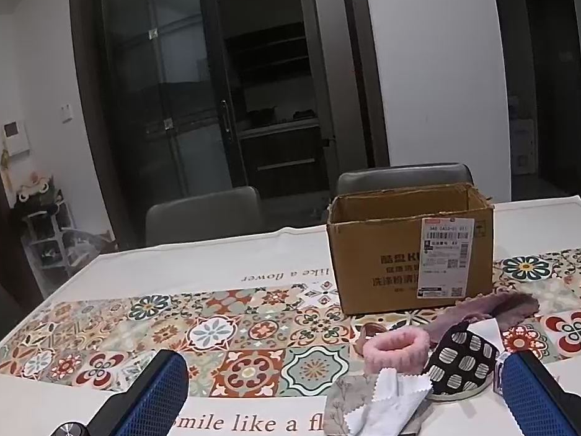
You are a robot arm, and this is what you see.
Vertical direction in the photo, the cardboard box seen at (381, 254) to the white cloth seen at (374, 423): down.
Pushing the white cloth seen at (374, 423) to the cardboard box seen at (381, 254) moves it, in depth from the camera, farther
